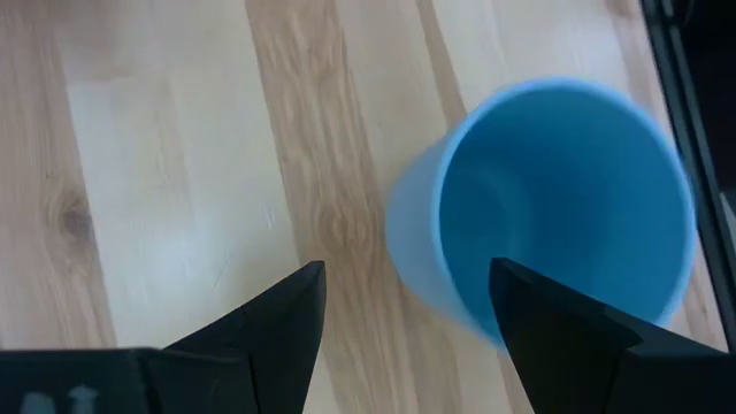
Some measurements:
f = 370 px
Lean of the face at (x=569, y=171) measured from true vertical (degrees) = 1
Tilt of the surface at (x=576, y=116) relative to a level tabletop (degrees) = 87
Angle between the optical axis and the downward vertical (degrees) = 10
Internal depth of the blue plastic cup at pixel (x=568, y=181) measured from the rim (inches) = 3.5
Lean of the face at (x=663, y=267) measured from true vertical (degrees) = 17
